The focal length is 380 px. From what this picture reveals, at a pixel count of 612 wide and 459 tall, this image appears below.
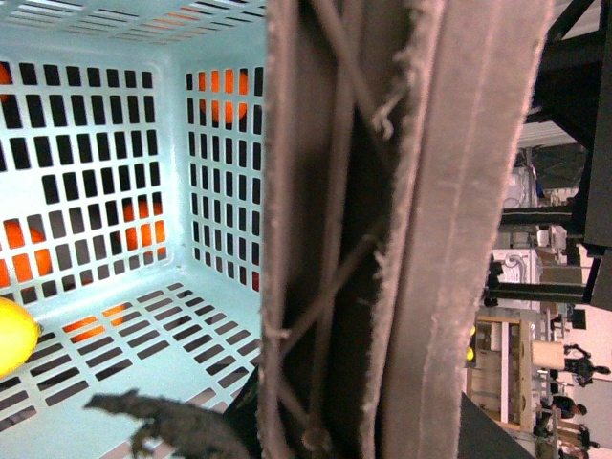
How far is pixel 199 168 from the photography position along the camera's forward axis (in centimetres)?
32.9

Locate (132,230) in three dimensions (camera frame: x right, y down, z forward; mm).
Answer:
(-155, -3, 340)

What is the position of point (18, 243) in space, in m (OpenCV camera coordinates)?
(-0.209, 0.006, 0.275)

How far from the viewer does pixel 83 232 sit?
30.5 centimetres

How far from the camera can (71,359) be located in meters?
0.278

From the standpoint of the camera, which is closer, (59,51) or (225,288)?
(59,51)

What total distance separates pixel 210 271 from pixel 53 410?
0.165 meters

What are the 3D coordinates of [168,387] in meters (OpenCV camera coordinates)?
(-0.092, 0.103, 0.255)

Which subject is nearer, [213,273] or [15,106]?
[15,106]

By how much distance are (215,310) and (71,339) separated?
113 mm

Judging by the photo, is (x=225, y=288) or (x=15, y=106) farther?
(x=225, y=288)

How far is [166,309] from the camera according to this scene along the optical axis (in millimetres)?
328

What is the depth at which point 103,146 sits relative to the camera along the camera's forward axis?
293 millimetres

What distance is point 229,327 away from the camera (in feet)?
1.008

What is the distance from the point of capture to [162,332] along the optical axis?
0.997 feet

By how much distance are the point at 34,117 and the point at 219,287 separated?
0.628 feet

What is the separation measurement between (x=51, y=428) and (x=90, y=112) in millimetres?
213

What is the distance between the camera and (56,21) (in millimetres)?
214

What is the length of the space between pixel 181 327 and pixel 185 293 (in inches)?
1.77

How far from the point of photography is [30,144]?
10.00 inches

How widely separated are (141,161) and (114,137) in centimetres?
2.9
